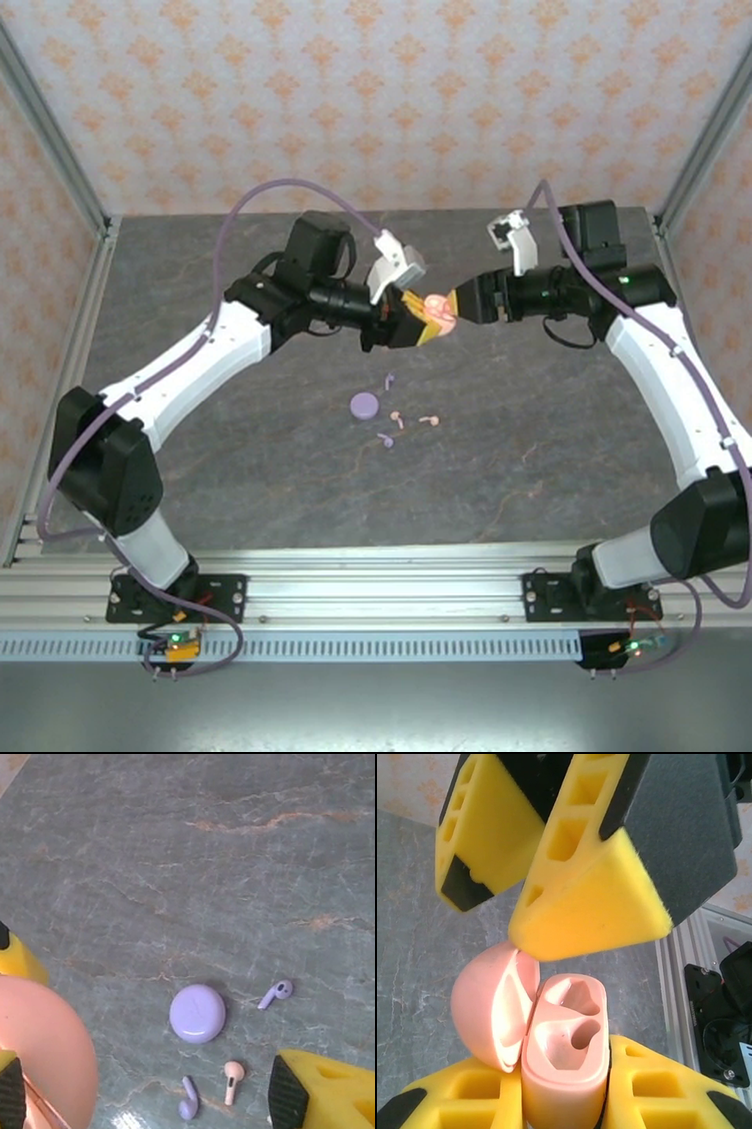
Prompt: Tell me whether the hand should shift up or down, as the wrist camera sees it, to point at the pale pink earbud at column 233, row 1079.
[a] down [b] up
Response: [a]

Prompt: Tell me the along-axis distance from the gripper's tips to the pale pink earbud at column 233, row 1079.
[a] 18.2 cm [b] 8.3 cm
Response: [a]

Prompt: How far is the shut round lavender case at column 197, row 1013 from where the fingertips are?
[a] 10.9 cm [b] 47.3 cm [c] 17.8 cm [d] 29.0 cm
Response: [d]

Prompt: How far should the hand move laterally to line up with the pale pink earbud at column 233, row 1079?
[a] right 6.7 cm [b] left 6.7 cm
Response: [a]

